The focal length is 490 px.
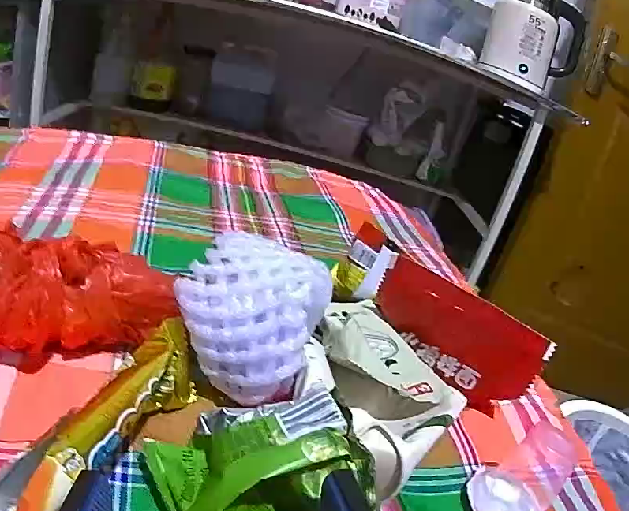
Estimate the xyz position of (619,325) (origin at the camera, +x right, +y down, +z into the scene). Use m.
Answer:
(0.940, 0.153, 1.261)

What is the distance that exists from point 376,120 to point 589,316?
80.0cm

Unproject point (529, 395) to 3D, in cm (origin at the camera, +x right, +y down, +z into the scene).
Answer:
(13.9, 8.0, 27.8)

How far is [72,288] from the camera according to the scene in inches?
6.76

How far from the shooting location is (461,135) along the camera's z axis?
1.313m

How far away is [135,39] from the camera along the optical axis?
106.7cm

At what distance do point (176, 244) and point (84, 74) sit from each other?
101.3cm

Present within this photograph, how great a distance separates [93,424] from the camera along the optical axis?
0.428 ft

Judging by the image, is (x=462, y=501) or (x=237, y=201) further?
(x=237, y=201)

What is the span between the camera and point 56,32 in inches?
33.61

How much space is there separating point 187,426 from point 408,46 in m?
0.867

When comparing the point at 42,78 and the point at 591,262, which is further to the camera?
the point at 591,262

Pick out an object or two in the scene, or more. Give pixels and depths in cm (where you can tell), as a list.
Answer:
- gold wrapper [107, 410]: 13.8 cm
- clear plastic cup [522, 489]
- white foam net [253, 315]
- pale pouch [391, 363]
- red packet [462, 331]: 23.8 cm
- red plastic bag [44, 292]: 16.2 cm

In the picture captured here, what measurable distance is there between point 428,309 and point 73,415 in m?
0.175

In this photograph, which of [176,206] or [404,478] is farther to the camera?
[176,206]

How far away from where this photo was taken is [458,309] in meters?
0.236

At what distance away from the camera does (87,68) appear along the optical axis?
107.5cm

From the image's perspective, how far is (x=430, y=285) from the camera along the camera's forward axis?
0.783 ft
